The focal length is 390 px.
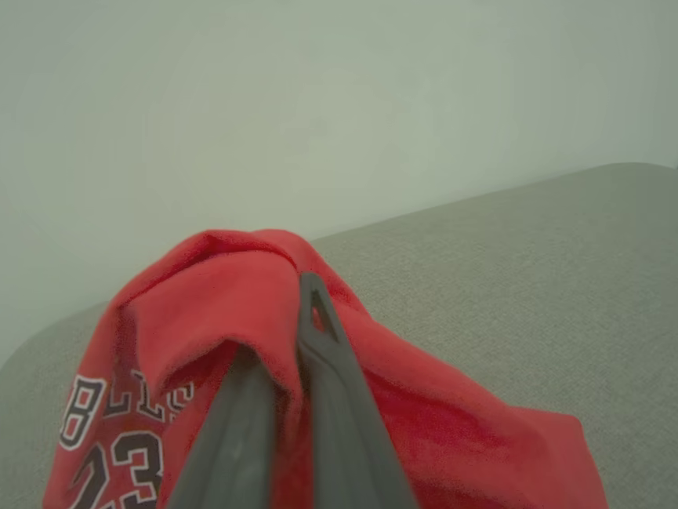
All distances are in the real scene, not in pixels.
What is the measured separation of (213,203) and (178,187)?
0.137 ft

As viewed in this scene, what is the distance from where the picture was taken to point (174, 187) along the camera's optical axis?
395 mm

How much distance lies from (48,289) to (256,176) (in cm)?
25.9

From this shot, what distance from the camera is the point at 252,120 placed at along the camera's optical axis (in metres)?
0.400

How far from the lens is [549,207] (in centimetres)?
44.6

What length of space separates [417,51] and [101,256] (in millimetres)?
419

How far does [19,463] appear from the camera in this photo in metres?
0.203

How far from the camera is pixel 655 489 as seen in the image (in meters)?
0.189

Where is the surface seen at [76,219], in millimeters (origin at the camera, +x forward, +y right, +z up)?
(364, -263, 35)

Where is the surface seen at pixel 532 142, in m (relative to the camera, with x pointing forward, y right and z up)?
(0.599, 0.292, 0.169)

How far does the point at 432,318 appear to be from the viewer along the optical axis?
0.932 feet

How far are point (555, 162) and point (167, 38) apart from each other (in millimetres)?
590

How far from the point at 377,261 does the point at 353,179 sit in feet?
0.580

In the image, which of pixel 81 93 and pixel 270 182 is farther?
pixel 270 182

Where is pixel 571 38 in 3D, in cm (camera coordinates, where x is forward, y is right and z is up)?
(53.2, 31.2, 29.0)

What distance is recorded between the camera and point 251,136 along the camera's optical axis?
1.341 feet

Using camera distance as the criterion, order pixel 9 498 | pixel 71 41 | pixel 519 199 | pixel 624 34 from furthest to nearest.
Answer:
pixel 624 34 → pixel 519 199 → pixel 71 41 → pixel 9 498

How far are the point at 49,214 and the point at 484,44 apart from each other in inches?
20.57

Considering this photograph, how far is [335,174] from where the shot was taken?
480 mm

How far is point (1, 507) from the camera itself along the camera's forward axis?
0.187 meters

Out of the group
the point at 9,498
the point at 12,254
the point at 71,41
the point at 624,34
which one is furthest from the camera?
the point at 624,34

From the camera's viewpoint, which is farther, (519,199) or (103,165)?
(519,199)

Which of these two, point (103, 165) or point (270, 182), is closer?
point (103, 165)
